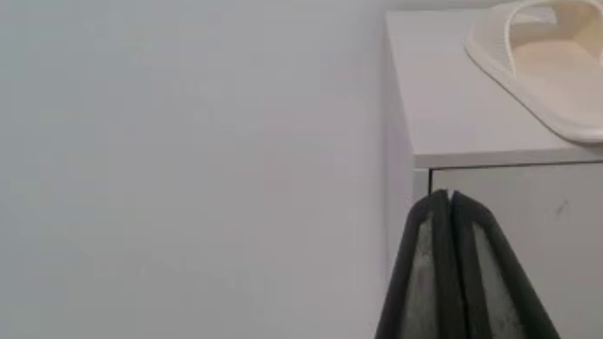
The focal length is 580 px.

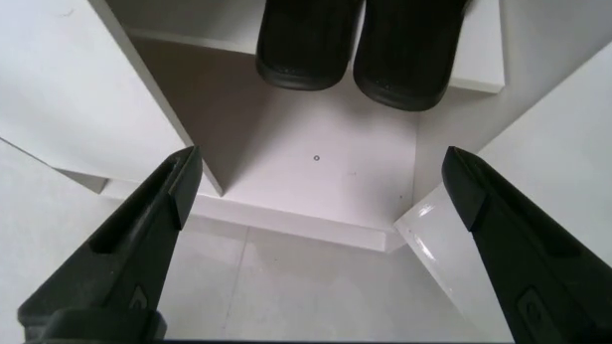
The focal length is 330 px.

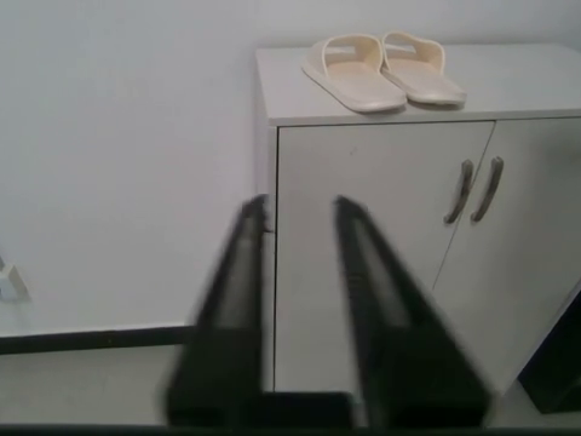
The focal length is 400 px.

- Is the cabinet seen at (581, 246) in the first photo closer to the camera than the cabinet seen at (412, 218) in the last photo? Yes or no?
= yes
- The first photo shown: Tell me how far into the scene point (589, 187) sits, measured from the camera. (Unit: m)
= 0.251
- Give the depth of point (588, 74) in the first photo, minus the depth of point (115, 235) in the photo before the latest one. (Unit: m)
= 0.199
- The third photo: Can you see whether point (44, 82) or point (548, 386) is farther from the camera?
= point (548, 386)
